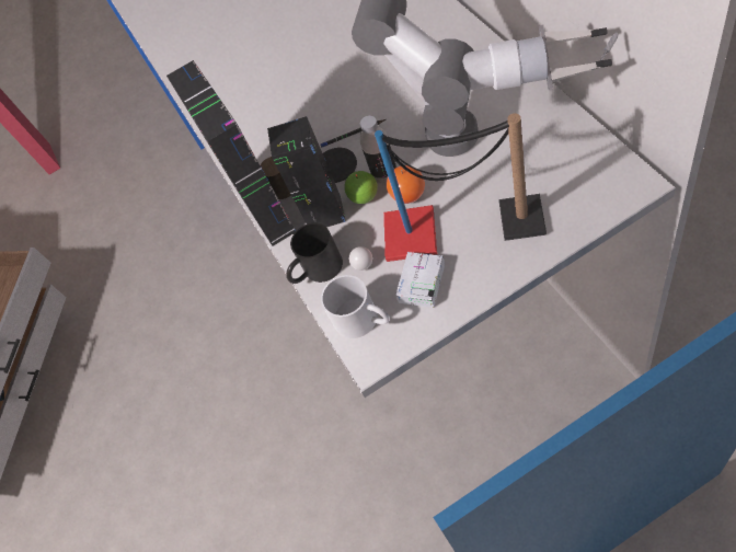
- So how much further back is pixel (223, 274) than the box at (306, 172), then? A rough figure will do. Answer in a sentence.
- Pixel (223, 274) sits deeper in the scene than the box at (306, 172), by 1.3 m.
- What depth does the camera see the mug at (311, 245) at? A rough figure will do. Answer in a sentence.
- The camera is separated from the mug at (311, 245) by 1.4 m.
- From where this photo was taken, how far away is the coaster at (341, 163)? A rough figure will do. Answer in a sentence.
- From the viewpoint of this photo, the coaster at (341, 163) is 1.5 m away.
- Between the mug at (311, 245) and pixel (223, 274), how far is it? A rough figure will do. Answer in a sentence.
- The direct distance between pixel (223, 274) and the mug at (311, 245) works out to 1.3 m.
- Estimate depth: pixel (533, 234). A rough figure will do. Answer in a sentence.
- From the lens, pixel (533, 234) is about 1.3 m away.
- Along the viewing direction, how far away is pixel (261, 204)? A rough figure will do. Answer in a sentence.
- In camera coordinates, pixel (261, 204) has a depth of 1.3 m.
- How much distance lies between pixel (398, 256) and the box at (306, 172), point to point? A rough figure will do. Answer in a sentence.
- distance from pixel (398, 256) to the box at (306, 172) is roughly 0.2 m
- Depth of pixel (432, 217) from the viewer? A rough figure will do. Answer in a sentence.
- The range from the camera to pixel (432, 217) is 1.4 m.
